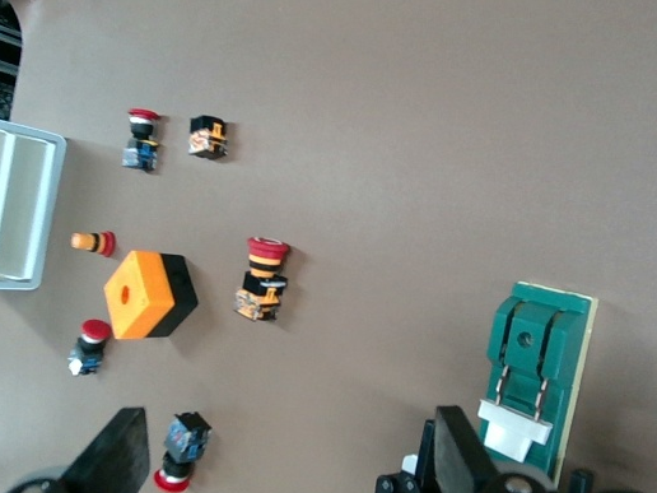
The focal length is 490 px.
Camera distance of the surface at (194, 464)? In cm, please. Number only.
53.6
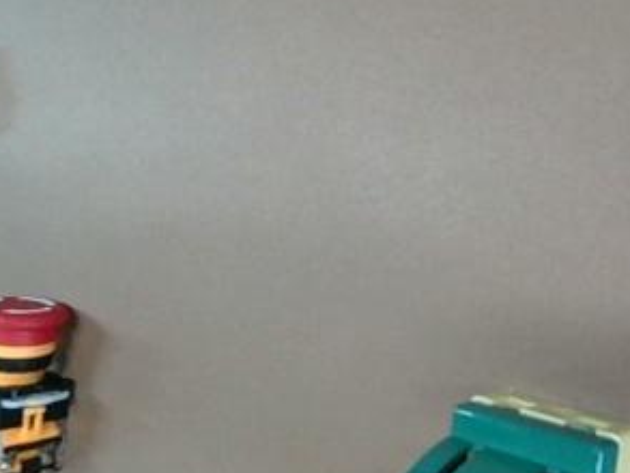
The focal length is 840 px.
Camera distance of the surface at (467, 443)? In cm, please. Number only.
20.6
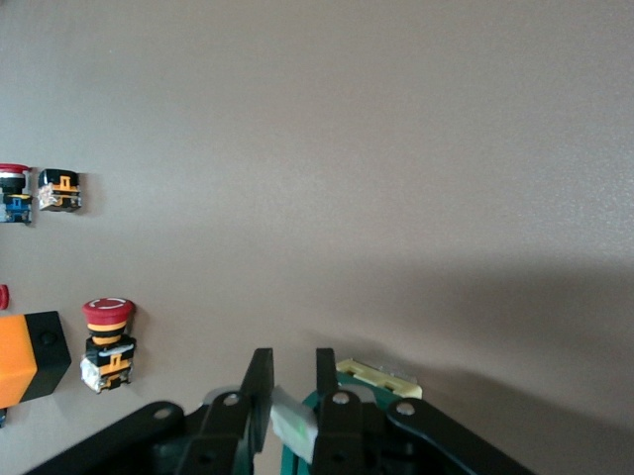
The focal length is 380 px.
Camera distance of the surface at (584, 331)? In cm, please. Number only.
14.5
